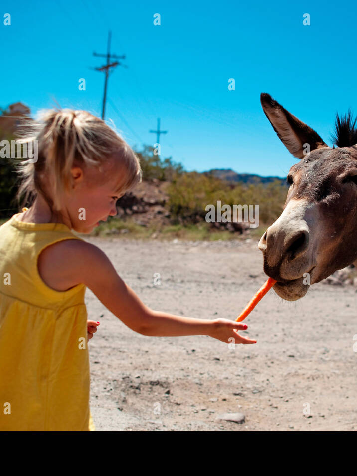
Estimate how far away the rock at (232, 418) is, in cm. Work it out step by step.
Opposite edges: (216, 417), (244, 421)
Real size ≈ 27.3 cm
Apparent size = √((244 - 216)² + (421 - 417)²) = 28 px
Focal length ≈ 390 px
Depth = focal length × real size / apparent size = 390 × 27.3 / 28 = 380.2 cm
